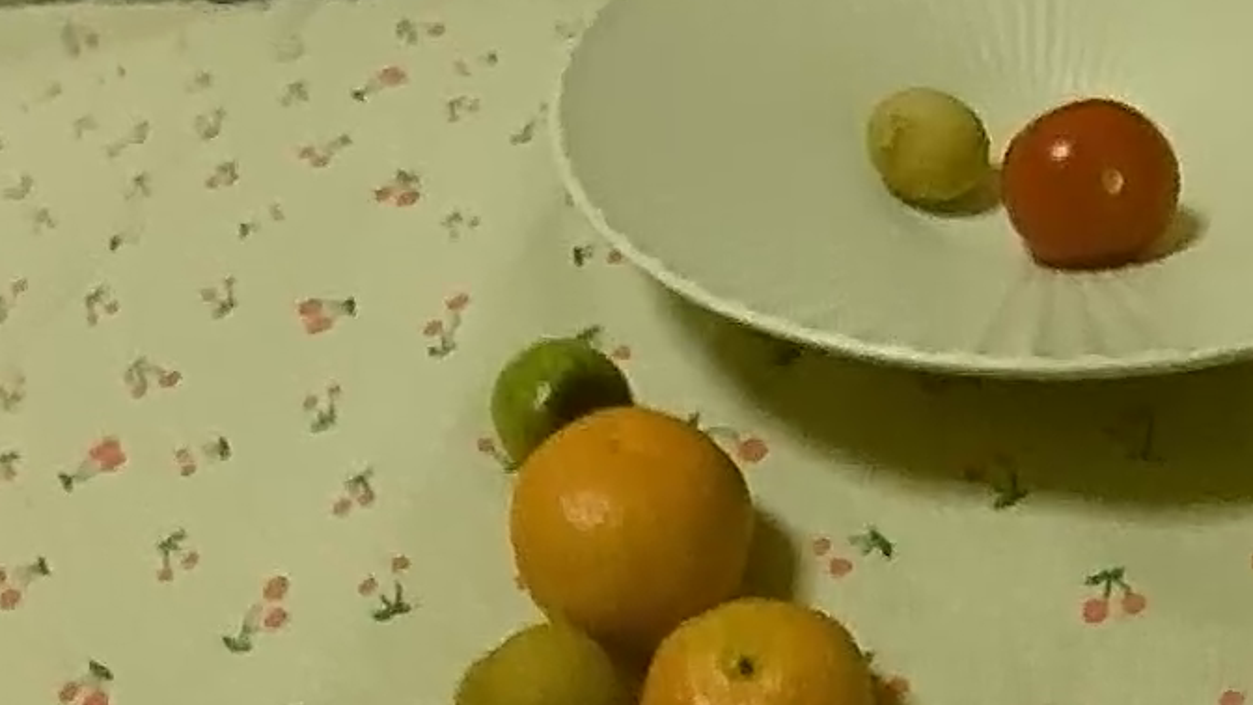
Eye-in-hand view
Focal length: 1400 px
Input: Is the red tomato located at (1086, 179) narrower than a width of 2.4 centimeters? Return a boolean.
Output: false
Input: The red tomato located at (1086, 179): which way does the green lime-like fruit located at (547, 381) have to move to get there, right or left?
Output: right
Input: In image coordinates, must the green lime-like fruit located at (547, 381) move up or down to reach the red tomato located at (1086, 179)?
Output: up
